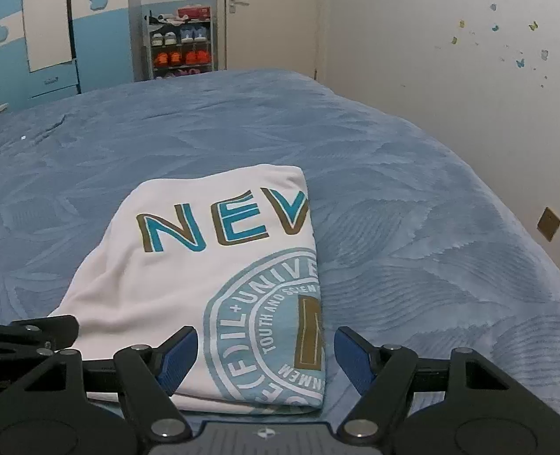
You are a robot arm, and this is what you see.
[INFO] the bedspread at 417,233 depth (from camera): 46 cm.
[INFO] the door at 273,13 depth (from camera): 301 cm.
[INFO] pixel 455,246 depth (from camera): 43 cm.
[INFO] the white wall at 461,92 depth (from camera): 156 cm.
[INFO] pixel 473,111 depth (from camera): 150 cm.
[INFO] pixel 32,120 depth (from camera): 104 cm.
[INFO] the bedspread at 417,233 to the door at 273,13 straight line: 345 cm.
